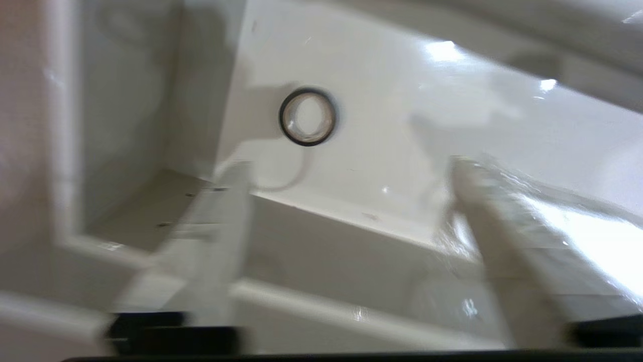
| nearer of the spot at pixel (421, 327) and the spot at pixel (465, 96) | the spot at pixel (421, 327) |
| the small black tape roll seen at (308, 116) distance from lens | 40cm |
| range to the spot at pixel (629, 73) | 37cm |
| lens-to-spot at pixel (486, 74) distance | 38cm |
